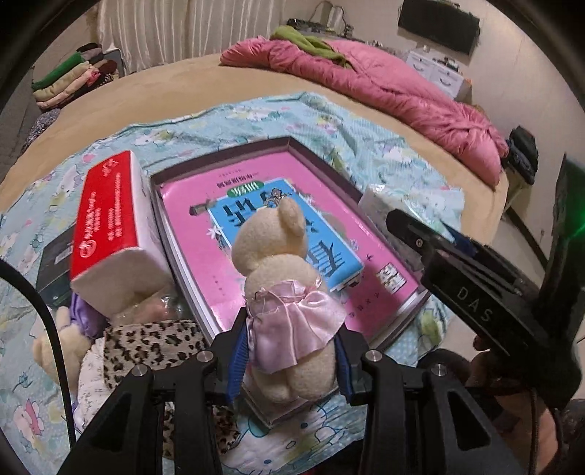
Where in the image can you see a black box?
(55, 263)

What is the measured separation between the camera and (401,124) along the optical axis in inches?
21.05

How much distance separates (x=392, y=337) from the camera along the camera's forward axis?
18.0cm

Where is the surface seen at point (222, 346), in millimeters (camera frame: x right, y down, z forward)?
(-28, 37, 84)

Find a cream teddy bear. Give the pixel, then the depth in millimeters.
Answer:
[282,289], 100 millimeters

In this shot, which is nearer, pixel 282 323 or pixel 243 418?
pixel 282 323

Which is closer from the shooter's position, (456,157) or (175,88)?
(456,157)

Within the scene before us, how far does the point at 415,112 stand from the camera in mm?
499

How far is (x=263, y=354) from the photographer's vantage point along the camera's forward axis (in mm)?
95

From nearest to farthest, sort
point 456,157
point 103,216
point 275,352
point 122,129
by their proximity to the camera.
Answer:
point 275,352 → point 103,216 → point 122,129 → point 456,157

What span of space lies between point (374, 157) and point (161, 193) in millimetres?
360

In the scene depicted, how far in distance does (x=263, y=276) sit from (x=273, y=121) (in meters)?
0.430

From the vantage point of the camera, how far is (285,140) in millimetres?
325

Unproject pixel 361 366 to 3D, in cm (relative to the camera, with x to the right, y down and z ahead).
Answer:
(2.6, 4.1, 7.3)

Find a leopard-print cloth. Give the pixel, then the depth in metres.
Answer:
(154, 340), 0.120 metres

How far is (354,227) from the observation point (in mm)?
268

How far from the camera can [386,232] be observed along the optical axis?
0.521 ft

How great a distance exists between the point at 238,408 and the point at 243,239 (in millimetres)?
138

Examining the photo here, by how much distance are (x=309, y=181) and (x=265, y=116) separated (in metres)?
0.253

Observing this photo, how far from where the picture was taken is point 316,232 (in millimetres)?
254

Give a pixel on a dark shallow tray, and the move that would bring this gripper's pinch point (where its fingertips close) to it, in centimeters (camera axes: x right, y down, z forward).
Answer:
[320, 163], offset (4.3, -16.6, 16.9)
